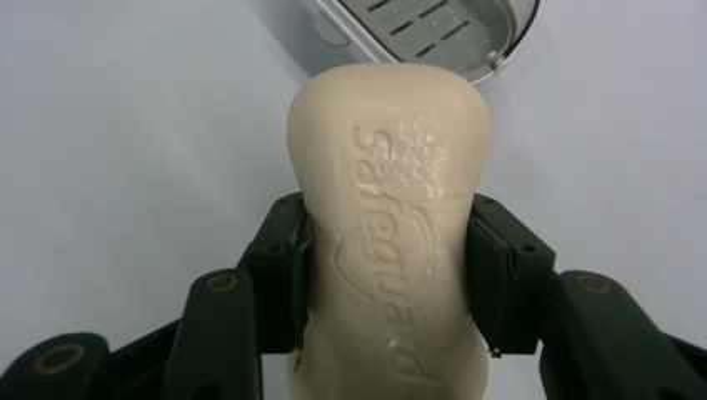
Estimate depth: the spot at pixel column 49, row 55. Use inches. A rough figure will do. 8 inches
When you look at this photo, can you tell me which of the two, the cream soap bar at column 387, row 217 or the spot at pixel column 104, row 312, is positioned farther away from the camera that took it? the spot at pixel column 104, row 312
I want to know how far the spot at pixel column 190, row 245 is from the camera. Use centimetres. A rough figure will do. 19 centimetres
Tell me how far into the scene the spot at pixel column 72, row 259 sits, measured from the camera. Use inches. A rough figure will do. 7 inches
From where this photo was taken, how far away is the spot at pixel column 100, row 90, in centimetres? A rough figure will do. 20 centimetres
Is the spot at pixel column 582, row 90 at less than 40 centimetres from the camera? yes
